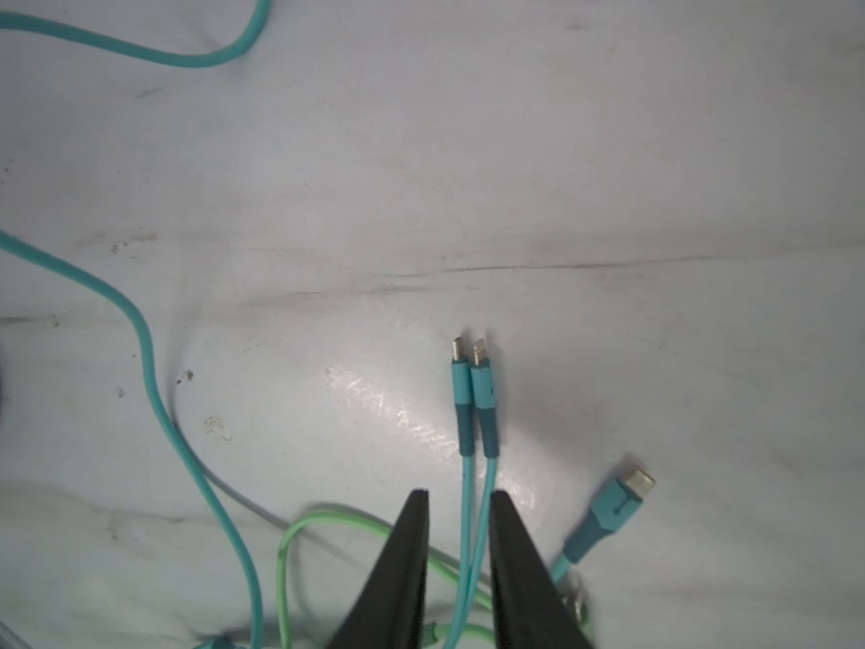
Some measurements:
The sideways correction needed to align the end effector with the teal leads at (x=483, y=386) is 0.3 inches to the right.
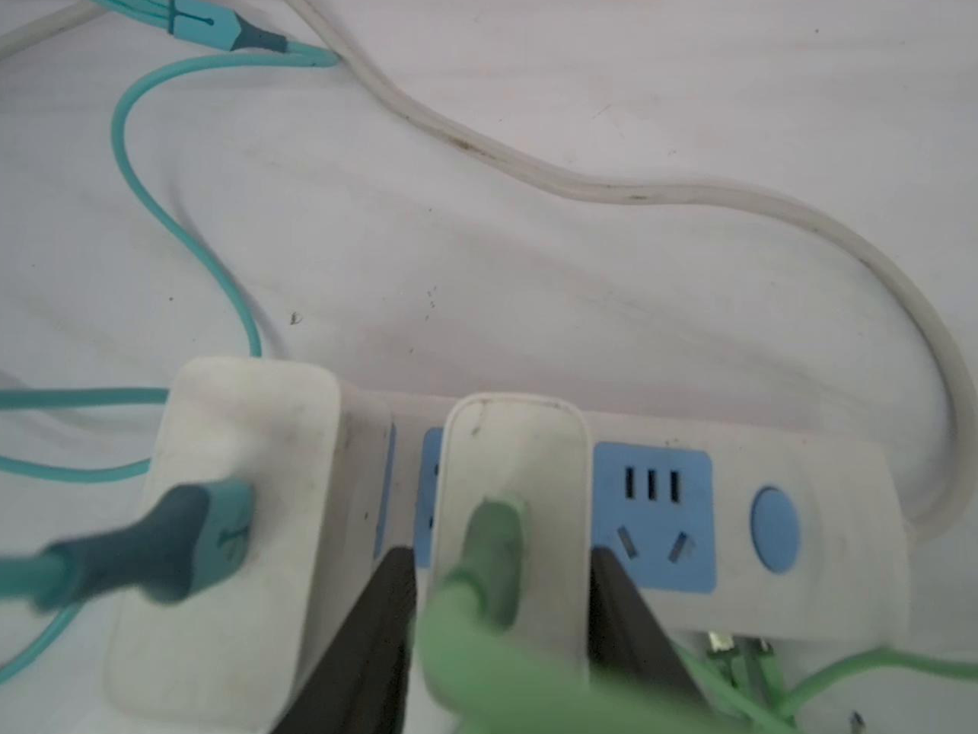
The sideways correction needed to align the end effector with the round blue button is 2.9 inches to the right.
